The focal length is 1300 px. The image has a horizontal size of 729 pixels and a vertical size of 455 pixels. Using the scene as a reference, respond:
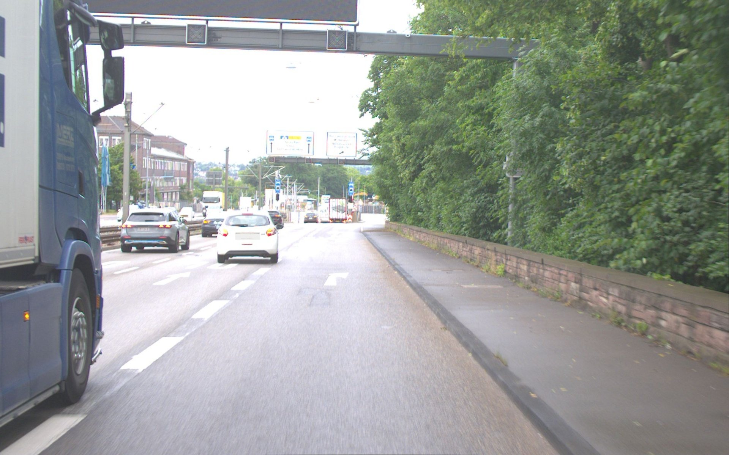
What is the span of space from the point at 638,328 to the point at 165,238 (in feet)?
94.4

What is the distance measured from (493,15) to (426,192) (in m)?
48.8

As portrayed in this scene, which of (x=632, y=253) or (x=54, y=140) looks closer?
(x=54, y=140)

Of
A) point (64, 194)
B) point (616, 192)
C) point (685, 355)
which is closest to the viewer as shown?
point (64, 194)

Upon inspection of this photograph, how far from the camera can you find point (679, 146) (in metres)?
16.8

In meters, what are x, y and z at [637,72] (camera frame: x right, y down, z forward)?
(4.72, -2.57, 22.33)

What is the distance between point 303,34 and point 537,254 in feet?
30.7

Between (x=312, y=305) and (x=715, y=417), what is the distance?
11786 millimetres

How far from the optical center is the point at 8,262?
7.51 meters

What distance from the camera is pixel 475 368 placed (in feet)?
41.2

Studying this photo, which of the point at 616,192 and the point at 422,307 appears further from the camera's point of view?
the point at 422,307

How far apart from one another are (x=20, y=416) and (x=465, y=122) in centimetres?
3390

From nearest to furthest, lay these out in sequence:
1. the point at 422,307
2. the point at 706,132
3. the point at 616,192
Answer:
the point at 706,132, the point at 616,192, the point at 422,307

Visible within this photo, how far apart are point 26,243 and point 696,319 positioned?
23.1ft

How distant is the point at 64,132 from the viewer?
372 inches

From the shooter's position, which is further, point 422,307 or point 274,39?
point 274,39

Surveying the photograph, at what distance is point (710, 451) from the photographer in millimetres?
7959

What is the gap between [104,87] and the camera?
9.99 m

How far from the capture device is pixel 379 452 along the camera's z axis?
8.24m

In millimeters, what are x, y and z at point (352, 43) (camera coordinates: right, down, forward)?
(-240, -4306, 31367)

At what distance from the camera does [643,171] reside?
61.5ft

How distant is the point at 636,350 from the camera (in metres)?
13.7

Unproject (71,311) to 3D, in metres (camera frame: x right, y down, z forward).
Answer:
(-2.13, 0.65, 9.54)
